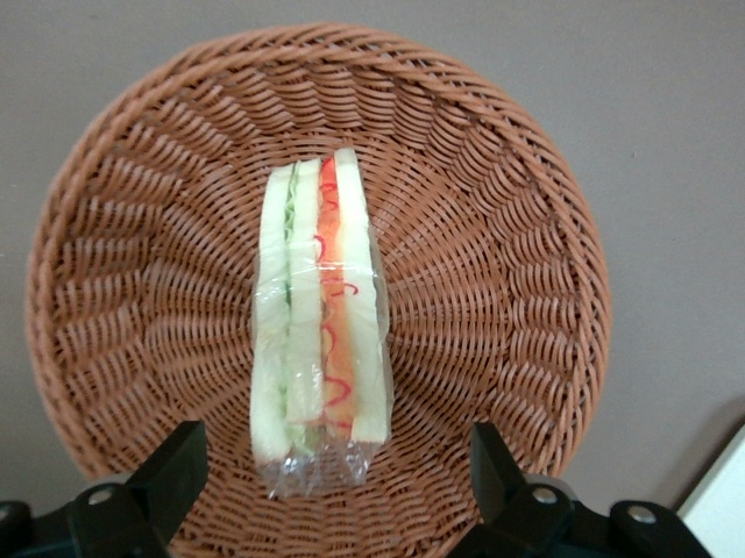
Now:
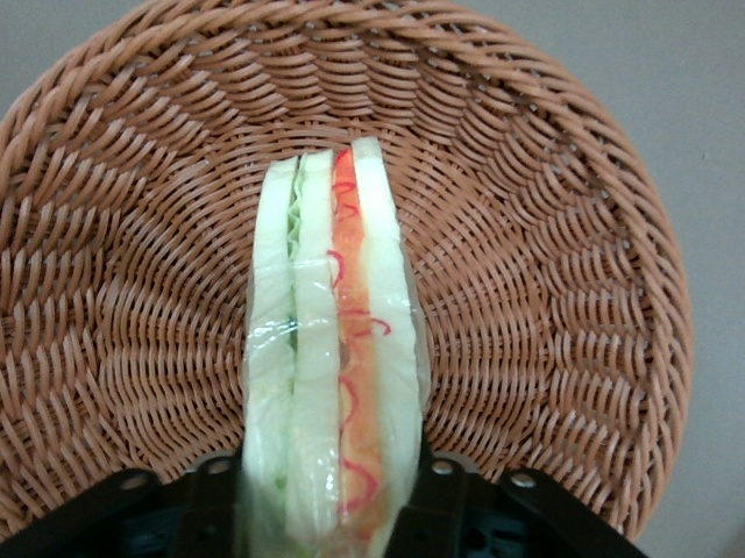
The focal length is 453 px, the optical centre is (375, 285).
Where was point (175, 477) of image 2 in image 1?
[206, 422]
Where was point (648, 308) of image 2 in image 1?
[575, 275]
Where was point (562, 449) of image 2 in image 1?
[519, 393]
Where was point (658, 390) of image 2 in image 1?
[583, 338]
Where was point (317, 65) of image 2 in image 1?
[316, 90]
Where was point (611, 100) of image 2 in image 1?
[557, 110]
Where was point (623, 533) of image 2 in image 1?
[560, 455]
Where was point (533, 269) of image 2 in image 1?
[494, 248]
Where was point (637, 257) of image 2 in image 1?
[565, 235]
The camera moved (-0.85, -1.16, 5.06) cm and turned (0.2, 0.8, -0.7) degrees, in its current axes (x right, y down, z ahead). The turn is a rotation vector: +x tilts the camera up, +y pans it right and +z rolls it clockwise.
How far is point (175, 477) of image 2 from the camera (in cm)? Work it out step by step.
Match in image 1: (206, 422)
Lens distortion: small
Without the rotation = (206, 422) rotated by (-0.2, -0.8, 0.7) degrees = (197, 422)
Parallax in y = 422 - 477 = -55 px
Pixels from centre = 422 - 285 = 137 px
Depth = (focal length · move down - pixels from centre · move ahead) / parallax = (453 · (-1.16) - 137 · 5.06) / (-55) = (-525.48 - 693.22) / (-55) = -1218.7 / (-55) = 22.2 cm
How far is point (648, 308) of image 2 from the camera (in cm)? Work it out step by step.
Match in image 1: (575, 275)
Lens distortion: small
Without the rotation = (575, 275) rotated by (-0.2, -0.8, 0.7) degrees = (568, 279)
Parallax in x = 568 - 648 = -80 px
Pixels from centre = 568 - 375 = 193 px
Depth = (focal length · move right - pixels from centre · move ahead) / parallax = (453 · (-0.85) - 193 · 5.06) / (-80) = (-385.05 - 976.58) / (-80) = -1361.63 / (-80) = 17.0 cm
